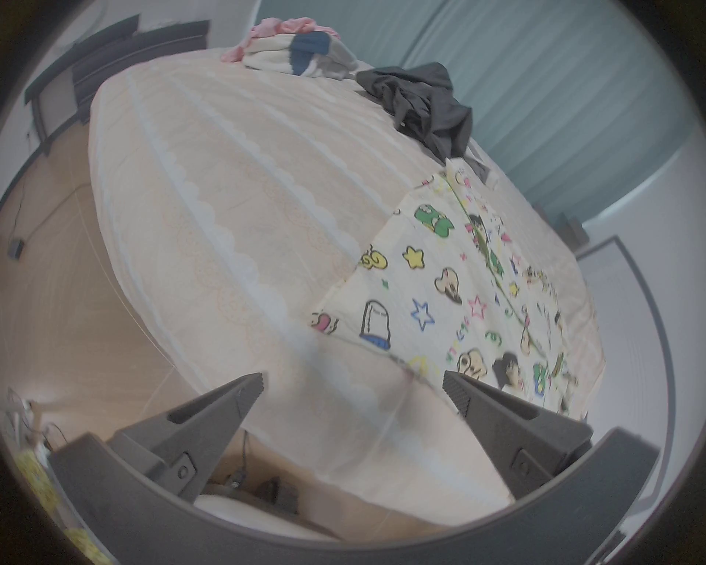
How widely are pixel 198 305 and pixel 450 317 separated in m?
0.202

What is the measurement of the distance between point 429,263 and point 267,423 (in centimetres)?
18.4

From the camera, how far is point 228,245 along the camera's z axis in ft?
0.378

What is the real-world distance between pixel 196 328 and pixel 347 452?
0.127 meters

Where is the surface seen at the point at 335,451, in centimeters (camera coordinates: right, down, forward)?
(-1.1, 11.3, 10.1)

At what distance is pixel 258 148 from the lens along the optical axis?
158mm

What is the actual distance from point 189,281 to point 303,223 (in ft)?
0.301

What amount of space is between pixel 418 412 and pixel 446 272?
0.133 m

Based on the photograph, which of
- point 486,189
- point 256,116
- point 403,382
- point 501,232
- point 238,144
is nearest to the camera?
point 403,382

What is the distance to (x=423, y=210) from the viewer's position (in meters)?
0.210

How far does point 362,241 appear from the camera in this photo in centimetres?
16.2

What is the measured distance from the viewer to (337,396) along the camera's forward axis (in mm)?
110

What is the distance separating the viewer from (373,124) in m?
0.288

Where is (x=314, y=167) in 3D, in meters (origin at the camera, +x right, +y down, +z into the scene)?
(-0.039, -0.118, 0.176)

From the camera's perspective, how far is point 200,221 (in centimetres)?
11.2

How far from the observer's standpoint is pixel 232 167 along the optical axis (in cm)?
13.7

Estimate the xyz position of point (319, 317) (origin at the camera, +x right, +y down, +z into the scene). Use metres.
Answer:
(-0.021, 0.023, 0.123)

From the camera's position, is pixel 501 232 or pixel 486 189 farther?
pixel 486 189

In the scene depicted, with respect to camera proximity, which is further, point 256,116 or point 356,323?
point 256,116

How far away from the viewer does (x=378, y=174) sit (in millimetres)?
217

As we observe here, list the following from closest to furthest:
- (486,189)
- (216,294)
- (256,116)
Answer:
1. (216,294)
2. (256,116)
3. (486,189)

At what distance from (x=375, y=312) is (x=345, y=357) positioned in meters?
0.041

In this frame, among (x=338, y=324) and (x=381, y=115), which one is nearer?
(x=338, y=324)
